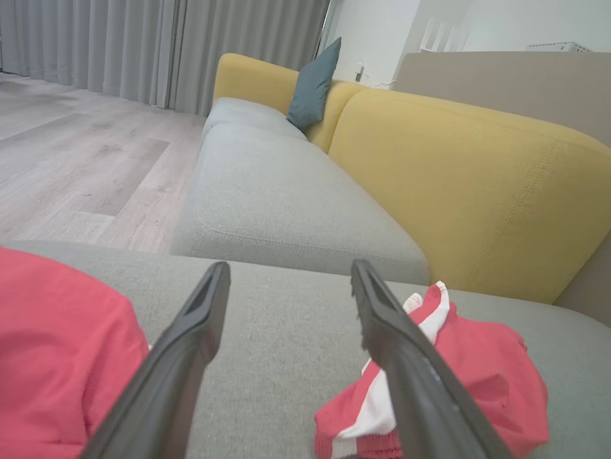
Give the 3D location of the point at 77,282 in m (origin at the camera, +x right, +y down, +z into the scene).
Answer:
(-0.179, 0.041, 0.230)

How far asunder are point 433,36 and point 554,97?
1001 millimetres

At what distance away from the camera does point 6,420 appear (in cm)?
15.8

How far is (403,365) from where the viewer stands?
70 mm

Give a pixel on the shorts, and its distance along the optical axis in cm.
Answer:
[473, 364], 26.3 cm

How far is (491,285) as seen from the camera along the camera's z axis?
0.70 meters

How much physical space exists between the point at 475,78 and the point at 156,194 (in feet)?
4.56

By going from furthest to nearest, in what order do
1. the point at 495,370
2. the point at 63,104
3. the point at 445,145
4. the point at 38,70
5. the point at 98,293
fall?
the point at 38,70, the point at 63,104, the point at 445,145, the point at 495,370, the point at 98,293

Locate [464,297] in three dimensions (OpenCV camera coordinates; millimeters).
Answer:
(273, 118, 544)

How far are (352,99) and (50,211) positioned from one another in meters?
1.32

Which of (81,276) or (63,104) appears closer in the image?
(81,276)

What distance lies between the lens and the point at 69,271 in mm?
236

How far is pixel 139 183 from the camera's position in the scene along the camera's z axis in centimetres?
142.8

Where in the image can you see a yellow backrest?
(479, 192)

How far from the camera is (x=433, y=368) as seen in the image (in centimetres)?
6.7

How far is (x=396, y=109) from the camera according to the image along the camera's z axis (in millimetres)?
1127

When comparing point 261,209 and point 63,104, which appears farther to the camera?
point 63,104

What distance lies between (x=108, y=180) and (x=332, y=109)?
116.0cm

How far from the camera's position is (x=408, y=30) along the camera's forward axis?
66.24 inches
